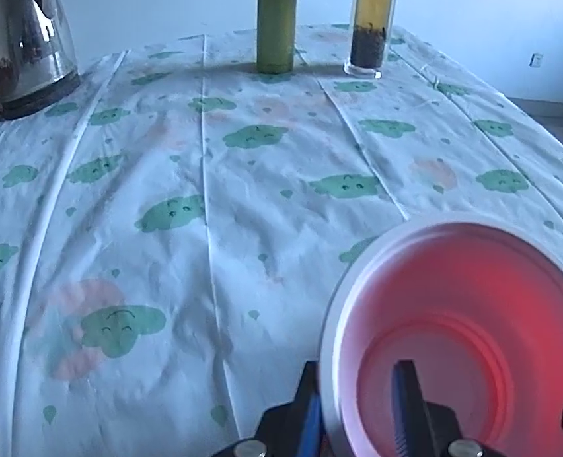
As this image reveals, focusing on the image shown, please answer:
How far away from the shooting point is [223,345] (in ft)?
0.845

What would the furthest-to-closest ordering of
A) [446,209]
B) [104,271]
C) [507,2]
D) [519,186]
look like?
[507,2]
[519,186]
[446,209]
[104,271]

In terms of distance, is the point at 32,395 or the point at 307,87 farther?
the point at 307,87

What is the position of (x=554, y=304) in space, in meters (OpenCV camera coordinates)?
(0.106, 0.028, 0.130)

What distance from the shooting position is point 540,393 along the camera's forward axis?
0.128 metres

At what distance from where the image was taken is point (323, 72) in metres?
0.599

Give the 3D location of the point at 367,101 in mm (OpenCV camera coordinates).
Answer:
(110, -173, 518)

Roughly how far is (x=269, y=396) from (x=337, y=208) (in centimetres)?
18.1

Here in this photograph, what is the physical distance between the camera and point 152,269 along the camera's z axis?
0.310 meters

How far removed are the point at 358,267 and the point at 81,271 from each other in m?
0.273

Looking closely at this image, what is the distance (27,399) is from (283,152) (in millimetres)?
334

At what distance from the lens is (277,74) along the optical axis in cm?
59.3

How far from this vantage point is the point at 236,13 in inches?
67.61

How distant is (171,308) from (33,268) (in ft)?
0.505

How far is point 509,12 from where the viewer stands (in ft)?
5.979

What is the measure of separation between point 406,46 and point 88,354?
0.757 m

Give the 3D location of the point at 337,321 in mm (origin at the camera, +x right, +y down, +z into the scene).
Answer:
(15, 26, 110)

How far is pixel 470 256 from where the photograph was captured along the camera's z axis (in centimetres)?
14.4

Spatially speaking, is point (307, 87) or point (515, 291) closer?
point (515, 291)

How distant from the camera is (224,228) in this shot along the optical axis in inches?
13.45

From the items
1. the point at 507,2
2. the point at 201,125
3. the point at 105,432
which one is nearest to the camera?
the point at 105,432

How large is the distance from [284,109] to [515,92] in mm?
2351

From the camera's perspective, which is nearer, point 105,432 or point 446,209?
point 105,432
